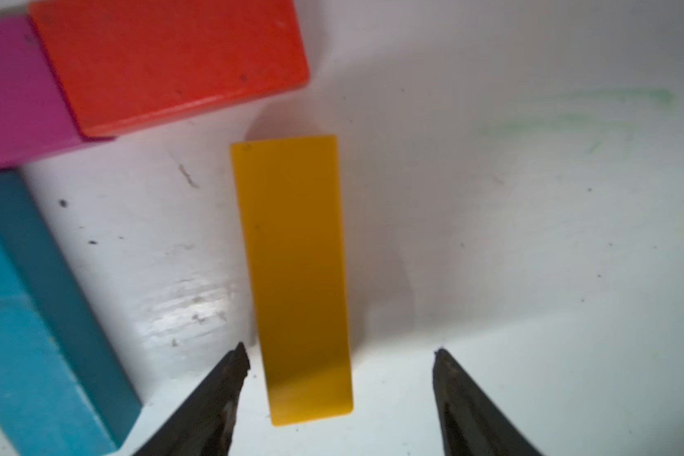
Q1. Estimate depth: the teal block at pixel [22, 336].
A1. 3.1 in.

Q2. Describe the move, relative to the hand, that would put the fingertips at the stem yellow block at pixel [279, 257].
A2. Left: 0.6 in, up: 1.7 in and forward: 0.0 in.

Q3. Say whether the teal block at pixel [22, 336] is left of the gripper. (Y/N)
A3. Y.

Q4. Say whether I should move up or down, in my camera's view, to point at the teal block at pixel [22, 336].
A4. Up.

